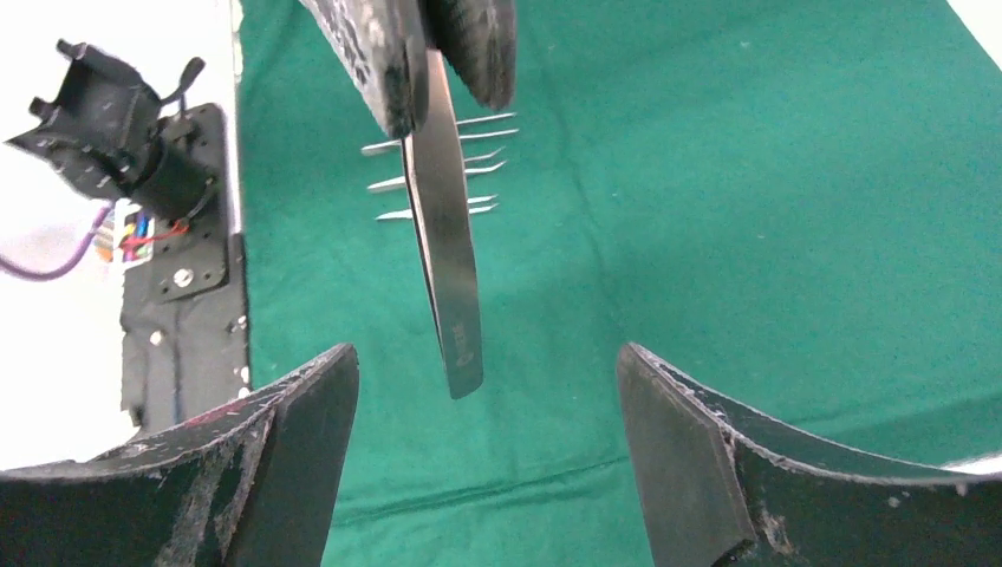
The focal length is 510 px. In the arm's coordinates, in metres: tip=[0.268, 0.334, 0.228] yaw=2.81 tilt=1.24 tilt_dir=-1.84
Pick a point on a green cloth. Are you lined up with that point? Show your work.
Green cloth: at (742, 221)
Going straight down, the gripper lands at: (546, 428)
Gap right in the picture ≈ 0.144 m
Gap up in the picture ≈ 0.137 m
Picture right, in the arm's axes = (cos(yaw), sin(yaw)) = (cos(2.81), sin(2.81)) = (-0.946, 0.326)
Picture up, in the arm's axes = (-sin(yaw), cos(yaw)) = (-0.326, -0.946)
Move = gap right · picture right + gap up · picture up = 0.144 · (-0.946, 0.326) + 0.137 · (-0.326, -0.946) = (-0.181, -0.083) m
Target = tip + move = (0.268, 0.334) + (-0.181, -0.083) = (0.087, 0.251) m
Length of the move = √((-0.181)² + (-0.083)²) = 0.199 m
Lined up (within 0.02 m)? 0.199 ≥ 0.02, so no
